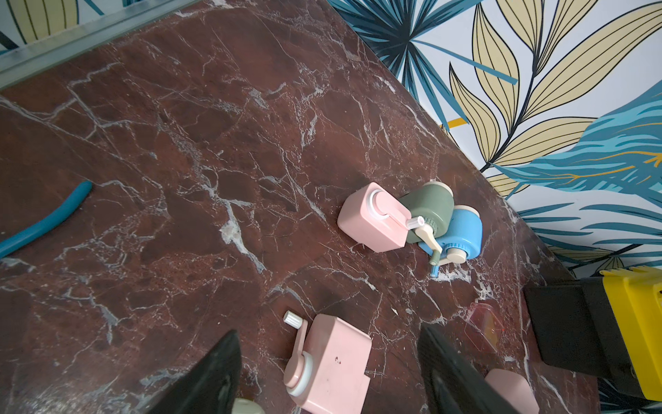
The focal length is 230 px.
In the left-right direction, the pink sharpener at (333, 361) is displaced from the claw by 3 millimeters to the right.
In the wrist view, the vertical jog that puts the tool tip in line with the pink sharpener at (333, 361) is 136 millimeters down.
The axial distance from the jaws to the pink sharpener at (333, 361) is 72 millimeters.
